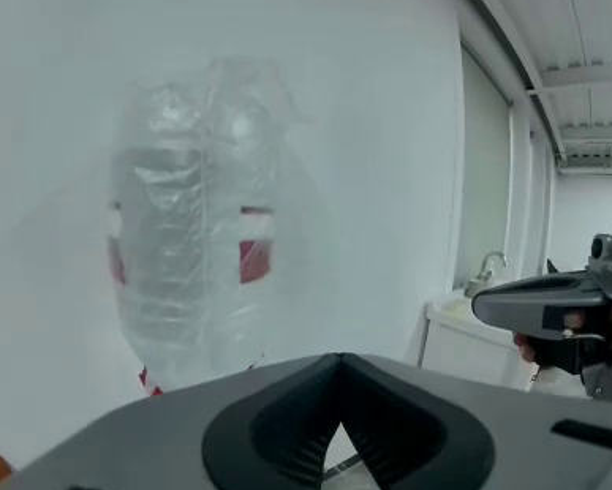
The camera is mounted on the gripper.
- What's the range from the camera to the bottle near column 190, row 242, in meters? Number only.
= 0.270
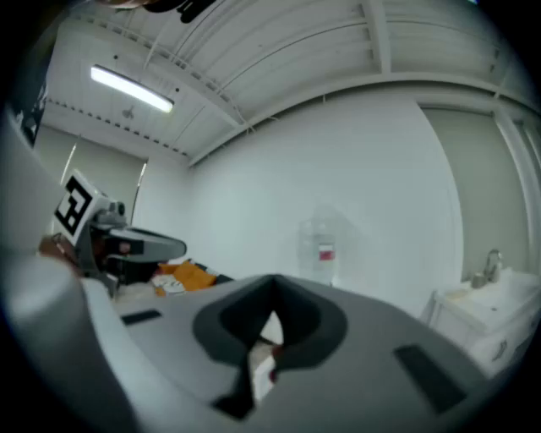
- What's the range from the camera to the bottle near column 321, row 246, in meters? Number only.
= 0.714
